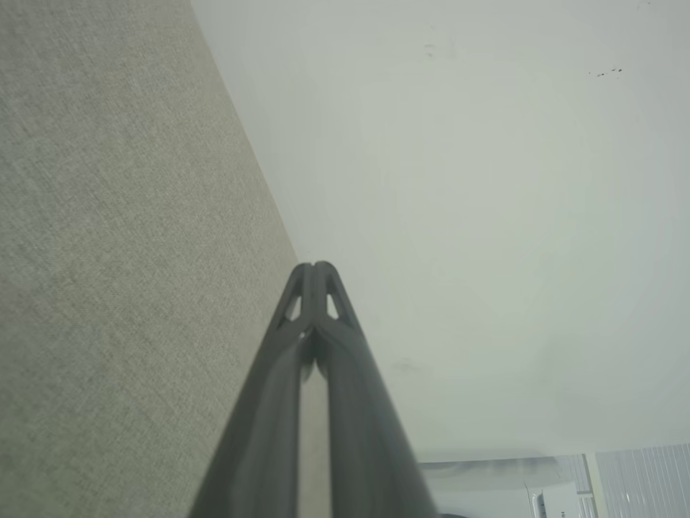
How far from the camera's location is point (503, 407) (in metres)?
1.029

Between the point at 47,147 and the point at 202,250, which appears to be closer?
the point at 47,147

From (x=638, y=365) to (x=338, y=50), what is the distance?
3.470 feet

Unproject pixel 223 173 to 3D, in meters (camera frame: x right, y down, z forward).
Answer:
(-0.111, -0.079, 0.314)

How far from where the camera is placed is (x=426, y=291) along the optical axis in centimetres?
79.9

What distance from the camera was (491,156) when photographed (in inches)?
24.39

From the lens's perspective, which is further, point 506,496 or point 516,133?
point 506,496

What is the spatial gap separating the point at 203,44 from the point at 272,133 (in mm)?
255

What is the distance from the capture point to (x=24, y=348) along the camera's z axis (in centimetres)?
13.0

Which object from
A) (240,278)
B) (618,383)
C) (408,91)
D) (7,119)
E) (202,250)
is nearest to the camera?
(7,119)

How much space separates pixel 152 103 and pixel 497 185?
58.9 cm

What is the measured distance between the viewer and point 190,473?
209 millimetres

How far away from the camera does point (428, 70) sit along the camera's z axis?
0.538 meters

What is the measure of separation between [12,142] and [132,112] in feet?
0.281

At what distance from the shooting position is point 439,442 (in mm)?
1139

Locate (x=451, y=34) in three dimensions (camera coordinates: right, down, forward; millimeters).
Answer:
(158, -333, 509)

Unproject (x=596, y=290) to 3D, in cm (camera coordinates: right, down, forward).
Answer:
(56.0, 6.9, 79.8)

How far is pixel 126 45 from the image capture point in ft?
0.701

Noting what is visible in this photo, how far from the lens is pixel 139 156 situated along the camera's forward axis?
8.19 inches

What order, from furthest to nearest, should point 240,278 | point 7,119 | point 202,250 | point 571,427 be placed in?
point 571,427 → point 240,278 → point 202,250 → point 7,119

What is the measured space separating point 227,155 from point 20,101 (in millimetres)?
197

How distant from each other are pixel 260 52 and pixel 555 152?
52.2 centimetres

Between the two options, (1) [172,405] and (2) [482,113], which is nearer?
(1) [172,405]
